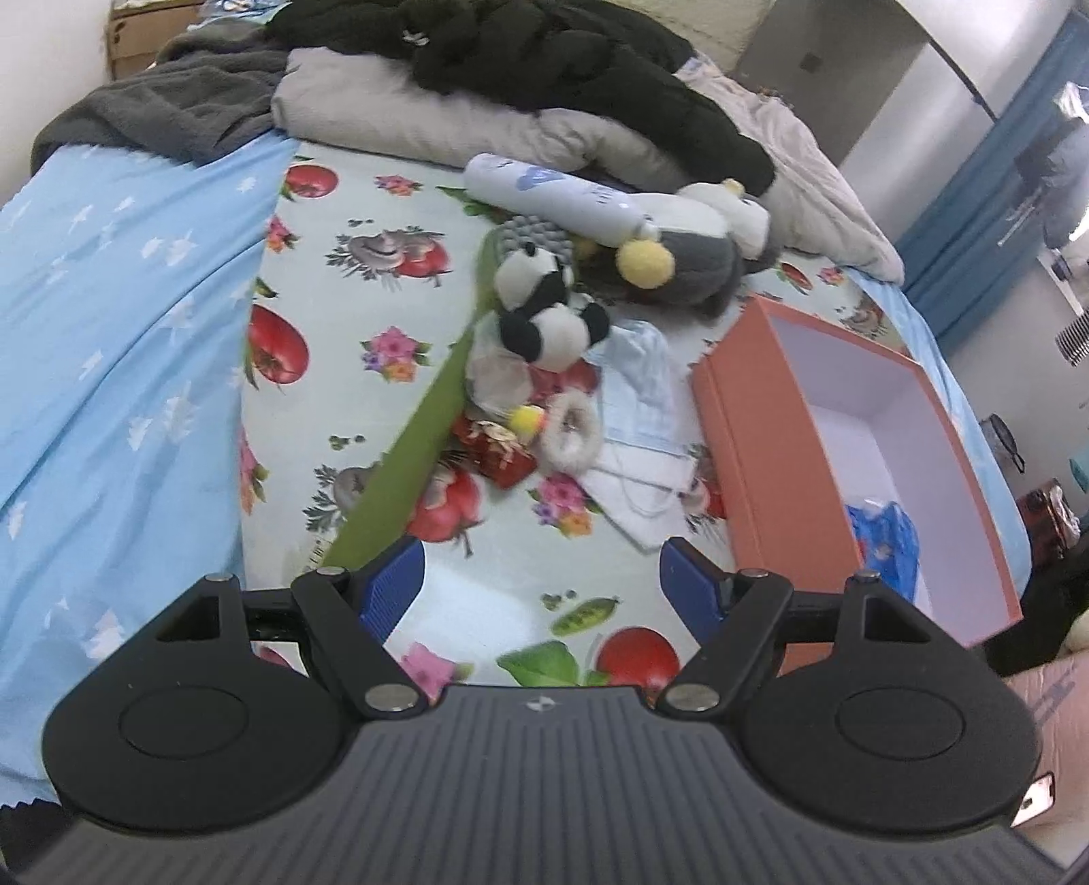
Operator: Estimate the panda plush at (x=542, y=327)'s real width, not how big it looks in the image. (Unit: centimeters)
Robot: 10.0 centimeters
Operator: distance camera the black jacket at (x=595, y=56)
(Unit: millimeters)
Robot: 579 millimeters
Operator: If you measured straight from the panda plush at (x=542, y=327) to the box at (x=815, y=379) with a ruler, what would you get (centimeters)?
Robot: 33.7 centimeters
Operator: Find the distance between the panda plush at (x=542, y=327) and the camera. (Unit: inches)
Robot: 15.0 inches
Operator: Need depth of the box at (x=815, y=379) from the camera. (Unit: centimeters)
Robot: 51.8 centimeters
